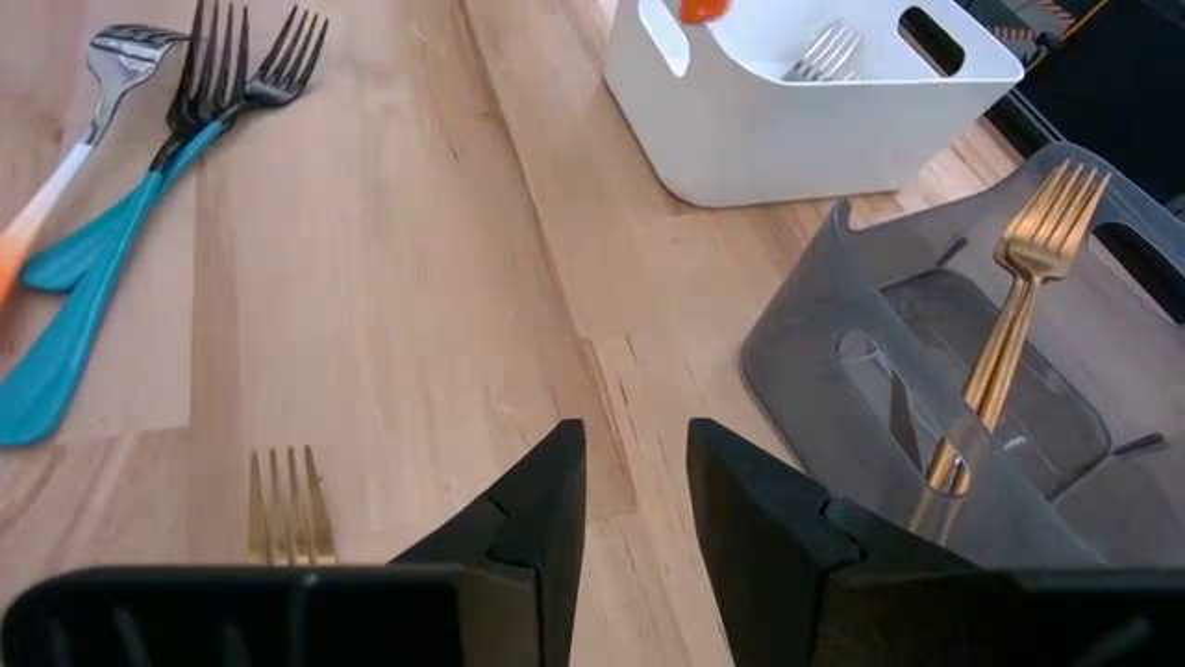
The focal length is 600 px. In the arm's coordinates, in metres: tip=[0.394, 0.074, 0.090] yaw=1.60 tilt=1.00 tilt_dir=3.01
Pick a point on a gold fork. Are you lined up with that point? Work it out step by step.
Gold fork: pixel (287, 504)
Spot straight below the gripper: (543, 580)
Error right in the image ~ -0.083 m
Error up in the image ~ 0.016 m
Image right, in the arm's axes = (cos(yaw), sin(yaw)) = (cos(1.60), sin(1.60)) = (-0.029, 1.000)
Image up, in the arm's axes = (-sin(yaw), cos(yaw)) = (-1.000, -0.029)
Move = error right * image right + error up * image up = -0.083 * (-0.029, 1.000) + 0.016 * (-1.000, -0.029) = (-0.014, -0.083) m
Target = tip + move = (0.394, 0.074) + (-0.014, -0.083) = (0.380, -0.009) m
Distance to move = sqrt((-0.014)**2 + (-0.083)**2) = 0.084 m
Lined up (within 0.02 m)? 0.084 >= 0.02, so no
